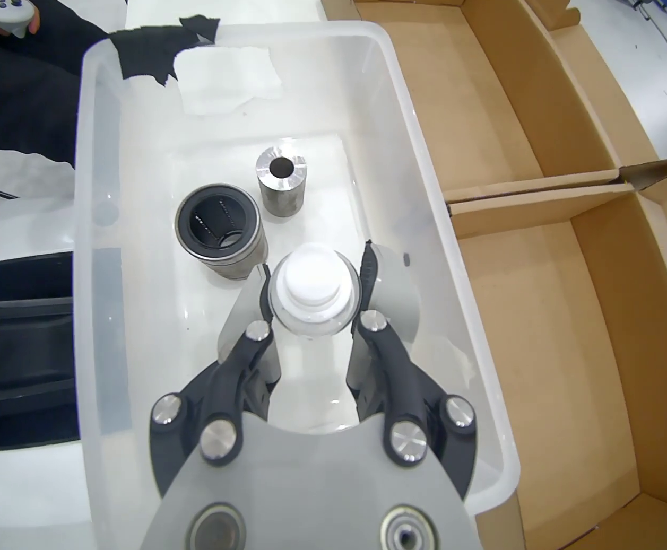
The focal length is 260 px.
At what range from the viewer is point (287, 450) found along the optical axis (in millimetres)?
57

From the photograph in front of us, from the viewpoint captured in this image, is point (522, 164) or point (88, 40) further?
point (88, 40)

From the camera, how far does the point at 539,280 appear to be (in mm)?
255

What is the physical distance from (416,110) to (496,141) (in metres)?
0.10

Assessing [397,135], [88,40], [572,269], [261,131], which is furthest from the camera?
[88,40]

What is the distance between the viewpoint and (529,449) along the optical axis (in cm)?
22.3

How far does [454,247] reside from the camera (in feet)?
0.46

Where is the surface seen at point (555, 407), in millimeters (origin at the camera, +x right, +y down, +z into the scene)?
(211, 126, 234)

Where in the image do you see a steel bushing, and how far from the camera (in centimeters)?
[282,178], 19.2 centimeters

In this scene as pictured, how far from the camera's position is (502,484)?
0.12 metres

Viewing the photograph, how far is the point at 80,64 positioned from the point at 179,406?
0.64 meters

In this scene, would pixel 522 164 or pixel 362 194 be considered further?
pixel 522 164

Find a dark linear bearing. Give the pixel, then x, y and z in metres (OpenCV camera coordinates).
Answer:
(219, 229), at (-0.086, -0.034, 0.186)

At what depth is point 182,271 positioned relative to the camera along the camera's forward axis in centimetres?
20.7

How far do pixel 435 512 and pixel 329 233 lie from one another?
20.5cm

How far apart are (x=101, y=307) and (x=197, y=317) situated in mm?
87

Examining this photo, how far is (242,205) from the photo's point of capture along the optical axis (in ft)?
0.50

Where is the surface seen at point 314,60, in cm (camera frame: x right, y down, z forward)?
(-1.4, -15.5, 17.3)

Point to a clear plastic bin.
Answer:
(418, 171)

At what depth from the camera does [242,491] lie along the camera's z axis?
0.164 feet
